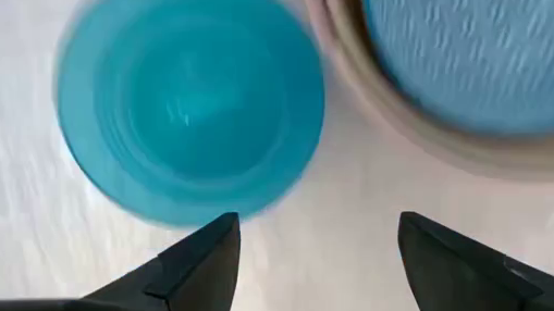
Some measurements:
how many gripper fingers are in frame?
two

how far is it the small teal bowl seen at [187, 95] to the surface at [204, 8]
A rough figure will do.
approx 0.04 meters

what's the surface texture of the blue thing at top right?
It looks bumpy, with small raised flecks all over.

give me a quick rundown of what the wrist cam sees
A round teal dish sits on a pale surface at the upper left, and a beige-rimmed round container with something blue inside is cut off at the upper right. Two black gripper fingers come in from the bottom, with nothing held between them. The image is a bit blurry.

